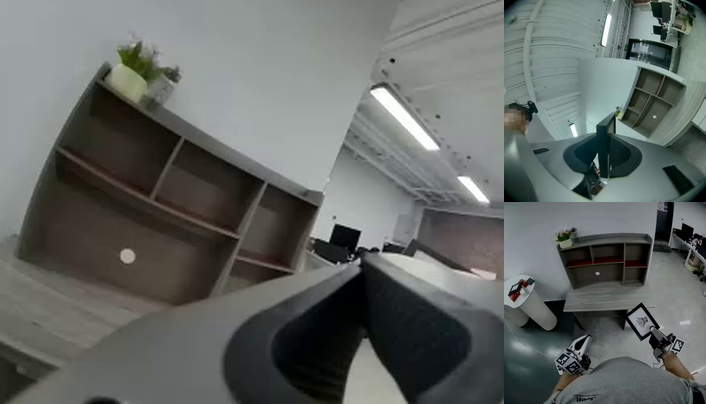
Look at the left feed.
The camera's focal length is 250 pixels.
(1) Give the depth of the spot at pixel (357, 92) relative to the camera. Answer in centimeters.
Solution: 108.7 centimeters
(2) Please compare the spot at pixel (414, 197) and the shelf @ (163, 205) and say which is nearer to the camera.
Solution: the shelf @ (163, 205)
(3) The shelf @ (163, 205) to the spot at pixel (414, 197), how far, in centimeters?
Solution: 526.5 centimeters
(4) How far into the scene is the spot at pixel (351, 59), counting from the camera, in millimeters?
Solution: 1038 millimeters
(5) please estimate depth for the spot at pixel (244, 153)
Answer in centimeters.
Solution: 94.8 centimeters
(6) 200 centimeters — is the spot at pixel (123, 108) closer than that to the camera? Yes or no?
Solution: yes
